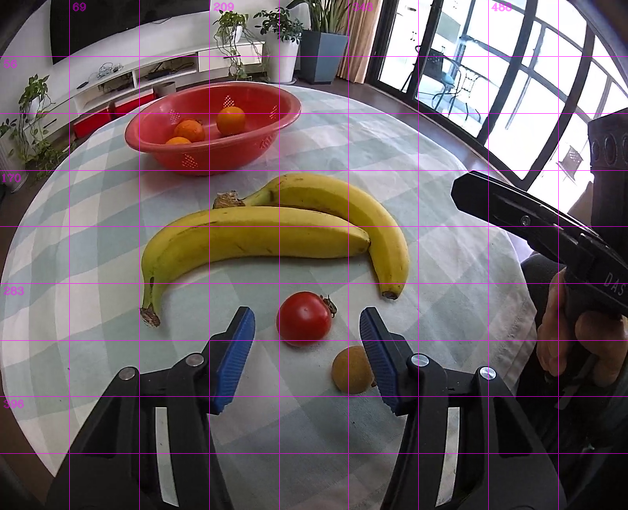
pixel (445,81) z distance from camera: 1.6 m
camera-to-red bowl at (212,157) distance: 0.2 m
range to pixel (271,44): 1.4 m
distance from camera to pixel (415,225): 0.2 m
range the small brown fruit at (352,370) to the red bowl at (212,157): 0.2 m
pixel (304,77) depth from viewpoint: 1.9 m
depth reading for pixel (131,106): 1.2 m
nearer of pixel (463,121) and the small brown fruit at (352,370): the small brown fruit at (352,370)
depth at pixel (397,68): 1.9 m
